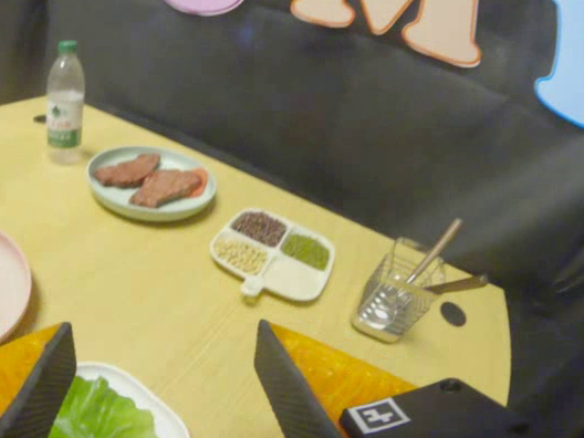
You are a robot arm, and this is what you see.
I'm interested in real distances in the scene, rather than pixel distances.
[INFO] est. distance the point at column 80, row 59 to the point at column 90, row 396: 92 centimetres
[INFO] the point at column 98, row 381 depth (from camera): 25 centimetres
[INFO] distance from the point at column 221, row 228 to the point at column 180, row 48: 47 centimetres
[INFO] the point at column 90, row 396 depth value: 23 centimetres
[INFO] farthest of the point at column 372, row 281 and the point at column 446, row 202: the point at column 446, row 202
